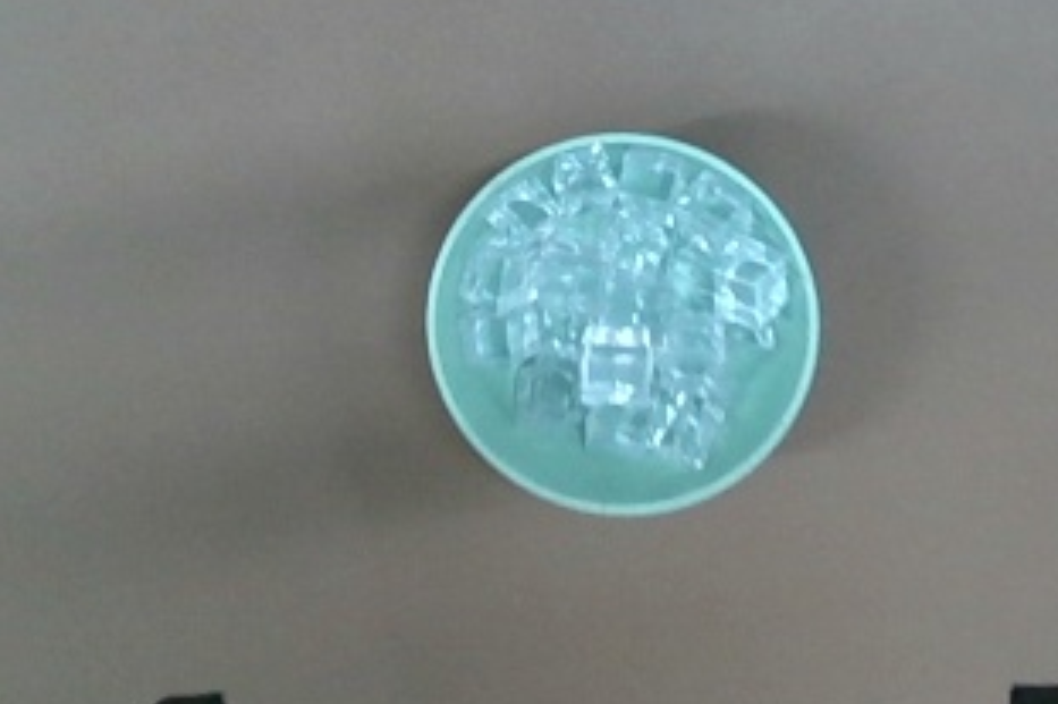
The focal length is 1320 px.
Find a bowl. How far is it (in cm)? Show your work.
Position in the image: (464, 403)
Edges: (426, 324), (821, 324)
Apparent size = 821 - 426 = 395 px
True size: about 13.7 cm
Depth = focal length * true size / apparent size = 1320 * 13.7 / 395 = 45.8 cm
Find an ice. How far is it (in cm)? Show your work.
Position in the image: (624, 314)
Edges: (561, 427), (685, 162)
Apparent size = sqrt((685 - 561)^2 + (427 - 162)^2) = 293 px
True size: about 10.8 cm
Depth = focal length * true size / apparent size = 1320 * 10.8 / 293 = 48.7 cm
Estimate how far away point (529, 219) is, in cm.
46.5
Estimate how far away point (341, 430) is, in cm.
51.6
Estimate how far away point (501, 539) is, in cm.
52.3
